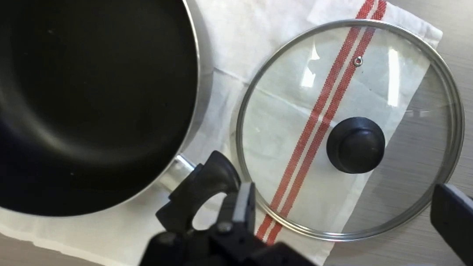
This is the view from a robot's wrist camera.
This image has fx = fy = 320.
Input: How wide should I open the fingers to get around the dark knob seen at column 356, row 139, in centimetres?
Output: about 6.0 centimetres
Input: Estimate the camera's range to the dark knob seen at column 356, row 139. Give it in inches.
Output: about 13.0 inches
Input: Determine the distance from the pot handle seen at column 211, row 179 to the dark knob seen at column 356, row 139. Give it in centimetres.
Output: about 15.5 centimetres
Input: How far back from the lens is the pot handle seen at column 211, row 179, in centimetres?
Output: about 26.3 centimetres
